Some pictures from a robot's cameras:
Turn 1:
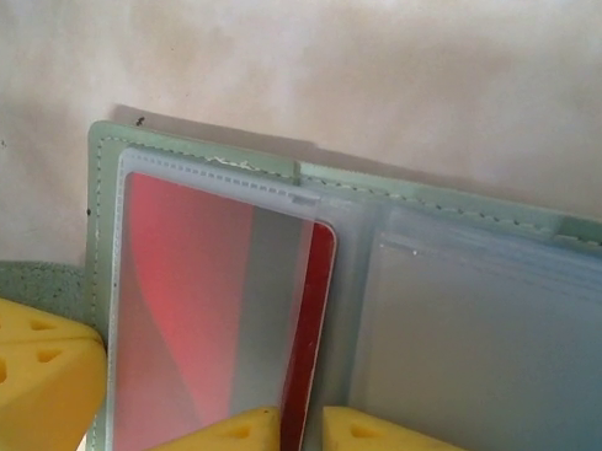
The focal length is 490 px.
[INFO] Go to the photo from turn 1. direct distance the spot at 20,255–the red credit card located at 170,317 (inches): 2.7
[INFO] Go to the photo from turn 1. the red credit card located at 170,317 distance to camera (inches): 4.3
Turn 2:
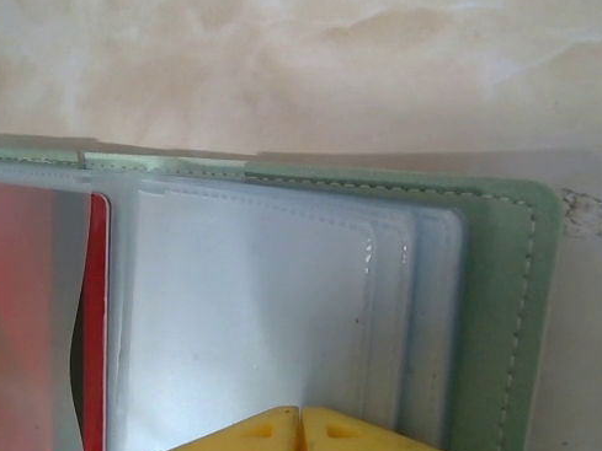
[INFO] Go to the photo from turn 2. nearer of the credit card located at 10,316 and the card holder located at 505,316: card holder
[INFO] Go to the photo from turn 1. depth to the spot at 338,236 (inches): 3.4
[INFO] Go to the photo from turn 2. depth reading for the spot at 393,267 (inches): 3.4
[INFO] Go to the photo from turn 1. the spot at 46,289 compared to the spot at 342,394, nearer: spot at 342,394
